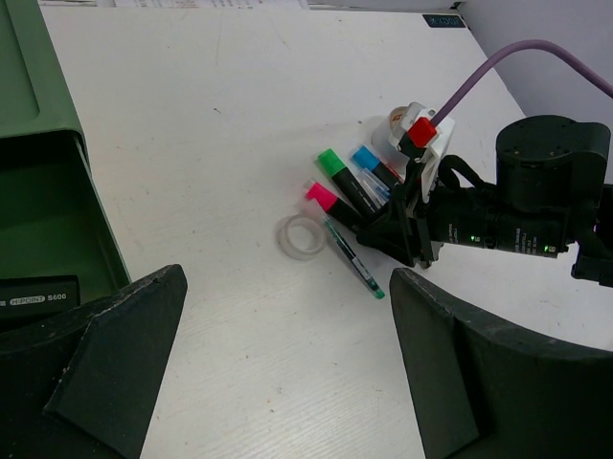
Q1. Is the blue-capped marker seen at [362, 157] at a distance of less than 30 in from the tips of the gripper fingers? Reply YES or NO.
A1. YES

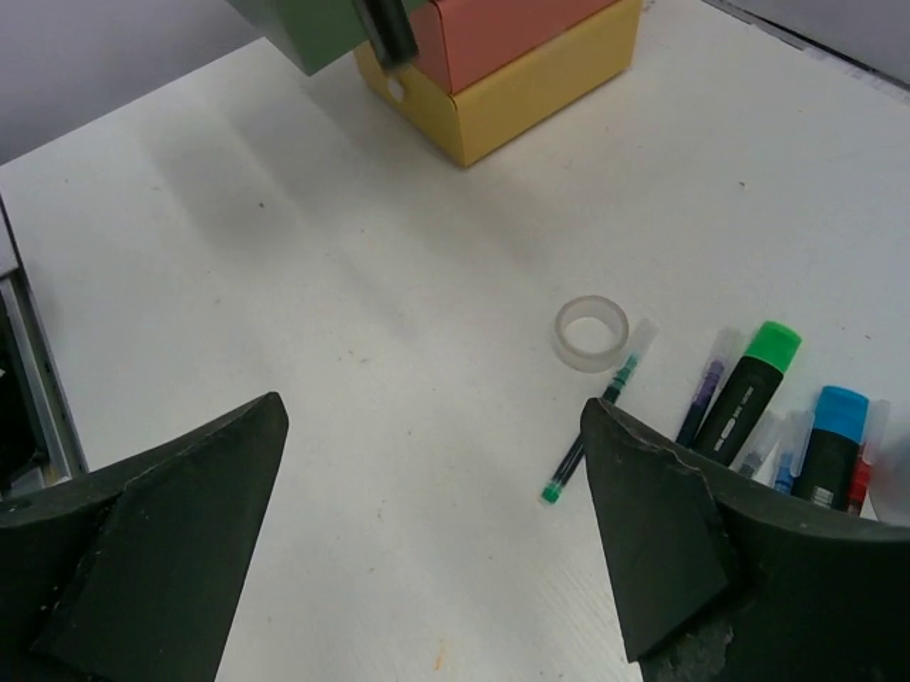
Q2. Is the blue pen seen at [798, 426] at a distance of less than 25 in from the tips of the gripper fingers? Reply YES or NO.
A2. YES

